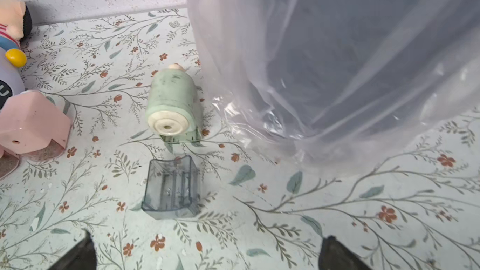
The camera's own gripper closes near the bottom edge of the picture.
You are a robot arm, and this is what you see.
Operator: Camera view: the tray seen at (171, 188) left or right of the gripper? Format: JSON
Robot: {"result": "left"}
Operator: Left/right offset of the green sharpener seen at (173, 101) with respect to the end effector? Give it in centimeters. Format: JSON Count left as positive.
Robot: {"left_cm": 4.2}
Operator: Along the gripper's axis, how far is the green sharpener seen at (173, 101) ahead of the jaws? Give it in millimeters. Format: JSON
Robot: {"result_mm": 179}
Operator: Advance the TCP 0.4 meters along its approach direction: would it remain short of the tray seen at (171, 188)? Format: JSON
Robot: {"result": false}
